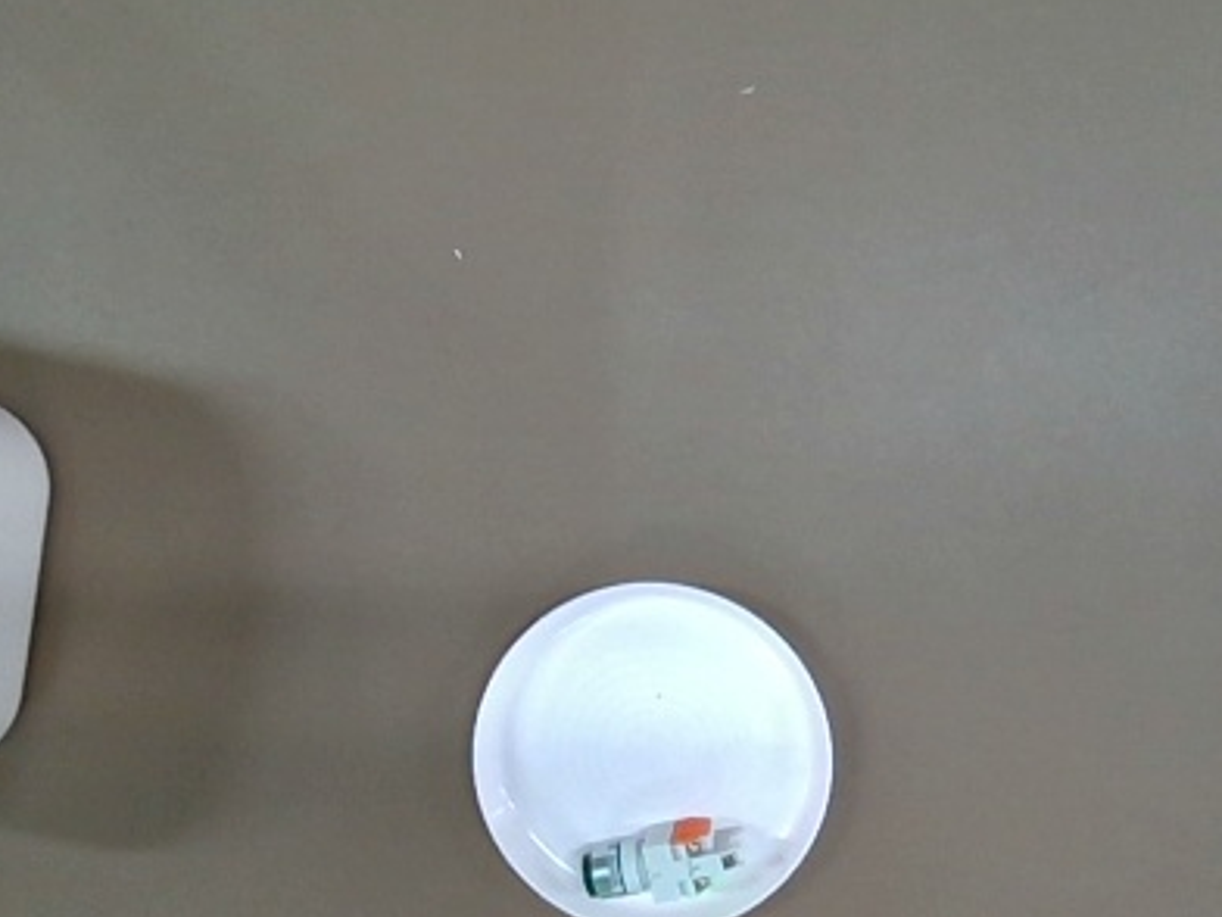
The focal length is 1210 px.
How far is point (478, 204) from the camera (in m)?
0.612
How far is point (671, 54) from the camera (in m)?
0.601
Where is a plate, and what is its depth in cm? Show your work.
Pixel: (653, 706)
Edge pixels: (475, 759), (830, 759)
Apparent size = 830 − 475 = 355 px
Actual size ≈ 18.3 cm
Distance from the camera = focal length × actual size ÷ apparent size = 1210 × 18.3 ÷ 355 = 62.4 cm
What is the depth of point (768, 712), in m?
0.624
